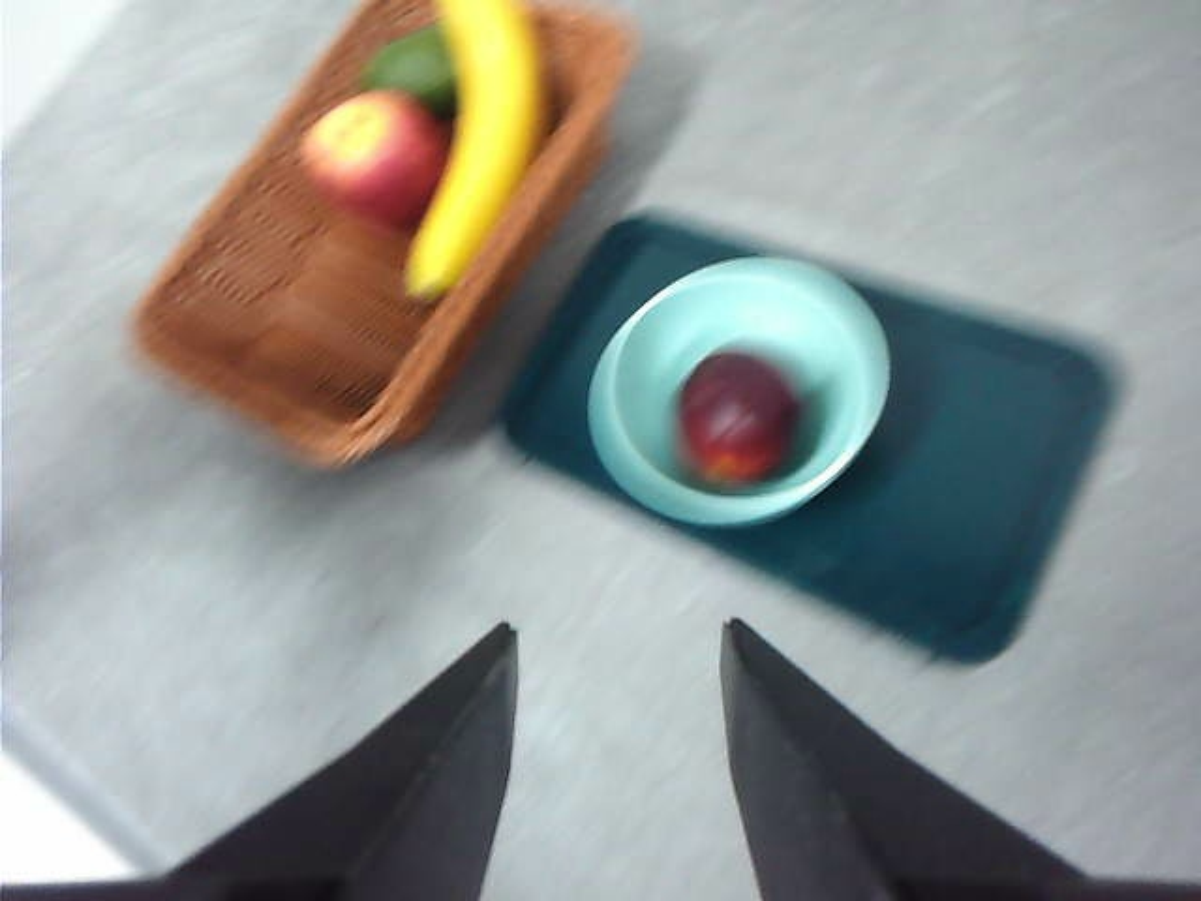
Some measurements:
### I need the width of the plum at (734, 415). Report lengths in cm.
5.2 centimetres

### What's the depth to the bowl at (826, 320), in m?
0.381 metres

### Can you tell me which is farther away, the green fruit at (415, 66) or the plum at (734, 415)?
the green fruit

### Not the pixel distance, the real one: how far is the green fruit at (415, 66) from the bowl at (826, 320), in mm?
292 millimetres

